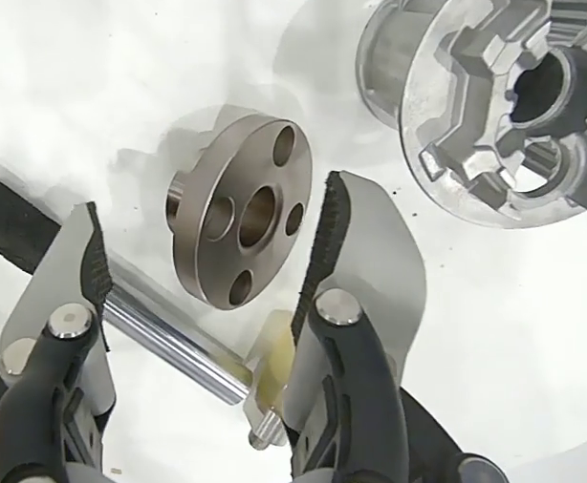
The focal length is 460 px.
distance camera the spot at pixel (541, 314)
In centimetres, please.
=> 19.9 cm.
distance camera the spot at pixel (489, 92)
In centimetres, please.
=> 8.7 cm.
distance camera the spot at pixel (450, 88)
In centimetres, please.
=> 9.1 cm.
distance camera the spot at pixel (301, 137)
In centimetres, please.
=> 13.6 cm.
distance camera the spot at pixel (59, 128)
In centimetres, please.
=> 13.3 cm.
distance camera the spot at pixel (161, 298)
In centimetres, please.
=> 17.0 cm.
